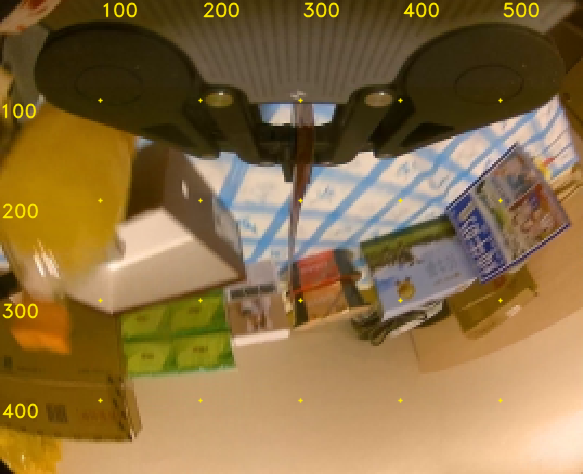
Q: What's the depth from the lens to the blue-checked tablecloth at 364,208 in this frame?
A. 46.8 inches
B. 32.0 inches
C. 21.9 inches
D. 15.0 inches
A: C.
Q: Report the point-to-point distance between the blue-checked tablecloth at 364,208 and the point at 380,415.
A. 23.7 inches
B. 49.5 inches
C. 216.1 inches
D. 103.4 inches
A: B.
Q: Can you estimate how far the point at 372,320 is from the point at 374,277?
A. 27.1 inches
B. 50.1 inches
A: A.
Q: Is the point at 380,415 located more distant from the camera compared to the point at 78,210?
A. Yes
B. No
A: A.
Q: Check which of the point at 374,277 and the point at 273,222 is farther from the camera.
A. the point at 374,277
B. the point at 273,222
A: A.
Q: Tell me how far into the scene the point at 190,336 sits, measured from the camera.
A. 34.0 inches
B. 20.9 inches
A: B.
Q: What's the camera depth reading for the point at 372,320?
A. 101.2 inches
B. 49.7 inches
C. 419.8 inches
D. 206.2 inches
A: B.
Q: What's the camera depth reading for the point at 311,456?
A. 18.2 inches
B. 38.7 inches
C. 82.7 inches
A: B.
